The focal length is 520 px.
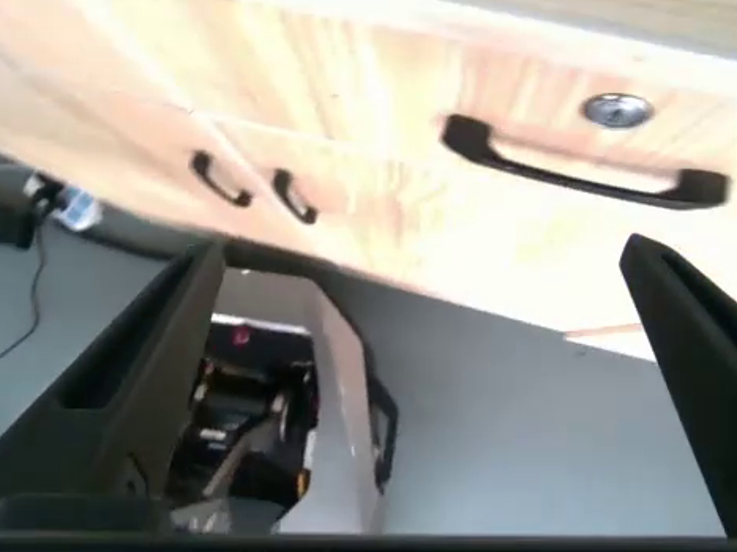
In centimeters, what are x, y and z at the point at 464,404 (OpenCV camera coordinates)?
(20.0, 26.7, 106.2)

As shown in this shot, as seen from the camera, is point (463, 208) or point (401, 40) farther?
point (463, 208)

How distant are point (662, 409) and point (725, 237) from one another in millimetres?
834

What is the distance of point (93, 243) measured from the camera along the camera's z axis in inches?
44.16

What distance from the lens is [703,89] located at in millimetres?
179

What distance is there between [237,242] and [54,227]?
407mm

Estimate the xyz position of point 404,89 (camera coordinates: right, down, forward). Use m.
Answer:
(0.016, -0.083, 0.228)

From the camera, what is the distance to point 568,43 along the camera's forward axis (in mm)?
175

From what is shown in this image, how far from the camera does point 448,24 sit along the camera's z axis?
17.9cm

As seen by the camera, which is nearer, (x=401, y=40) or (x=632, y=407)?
(x=401, y=40)

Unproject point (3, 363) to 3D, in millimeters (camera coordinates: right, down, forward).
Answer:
(-756, 182, 1095)

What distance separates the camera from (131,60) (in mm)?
254

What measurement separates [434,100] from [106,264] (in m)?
1.06

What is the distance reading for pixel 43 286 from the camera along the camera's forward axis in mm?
1114

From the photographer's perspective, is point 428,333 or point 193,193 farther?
point 428,333

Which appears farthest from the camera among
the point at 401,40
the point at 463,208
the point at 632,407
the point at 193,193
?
the point at 632,407

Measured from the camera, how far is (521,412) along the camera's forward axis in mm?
1050

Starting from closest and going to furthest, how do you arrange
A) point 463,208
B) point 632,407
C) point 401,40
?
point 401,40 → point 463,208 → point 632,407

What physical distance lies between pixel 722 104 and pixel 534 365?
0.94m

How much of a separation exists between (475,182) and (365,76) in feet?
0.46

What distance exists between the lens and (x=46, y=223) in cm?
114.2

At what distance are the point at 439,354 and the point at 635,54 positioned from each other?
951 millimetres

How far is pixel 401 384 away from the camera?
42.54 inches
